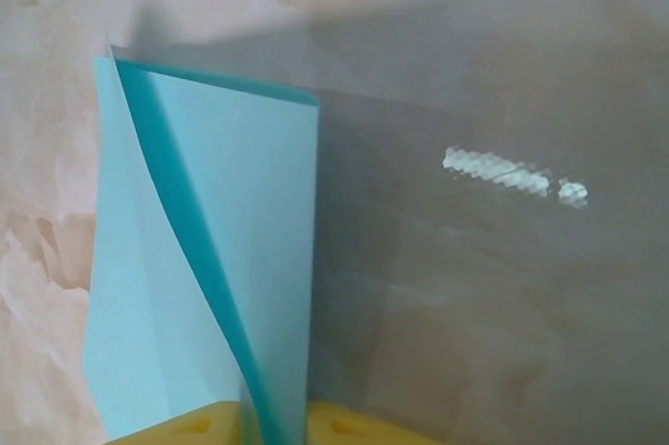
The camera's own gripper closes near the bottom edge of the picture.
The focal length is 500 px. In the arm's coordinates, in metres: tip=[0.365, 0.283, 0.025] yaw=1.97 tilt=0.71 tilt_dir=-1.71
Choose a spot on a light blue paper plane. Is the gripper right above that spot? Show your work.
Light blue paper plane: pixel (200, 285)
Going straight down, the gripper lands at: (277, 421)
Offset right in the image ≈ -0.027 m
Offset up in the image ≈ 0.022 m
Image right, in the arm's axes = (cos(yaw), sin(yaw)) = (cos(1.97), sin(1.97)) = (-0.389, 0.921)
Image up, in the arm's axes = (-sin(yaw), cos(yaw)) = (-0.921, -0.389)
Move = offset right × image right + offset up × image up = -0.027 × (-0.389, 0.921) + 0.022 × (-0.921, -0.389) = (-0.010, -0.033) m
Goal = tip + move = (0.365, 0.283) + (-0.010, -0.033) = (0.355, 0.250) m
Length of the move = √((-0.010)² + (-0.033)²) = 0.034 m
Lined up (within 0.02 m)? 0.034 ≥ 0.02, so no
